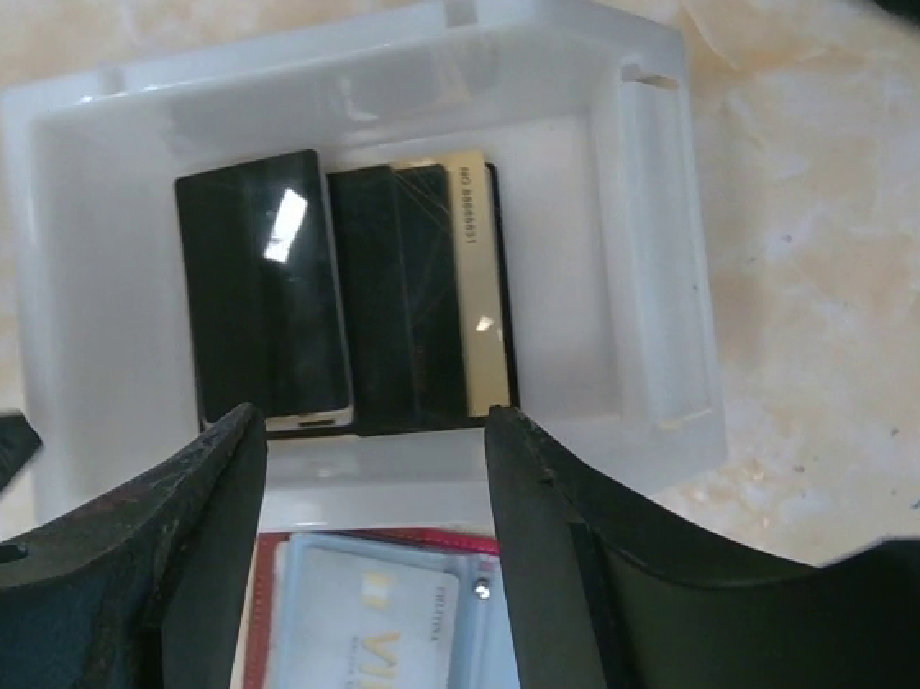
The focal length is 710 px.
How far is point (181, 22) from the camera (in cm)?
25.9
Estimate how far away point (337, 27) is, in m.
0.17
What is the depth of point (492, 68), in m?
0.18
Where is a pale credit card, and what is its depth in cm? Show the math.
Position in the image: (369, 647)
Endpoints: (292, 626), (452, 648)
Size in pixels = √((452 - 292)² + (648 - 626)²) = 162 px
Real size ≈ 5.5 cm
Depth = focal length × real size / size in pixels = 710 × 5.5 / 162 = 24.1 cm
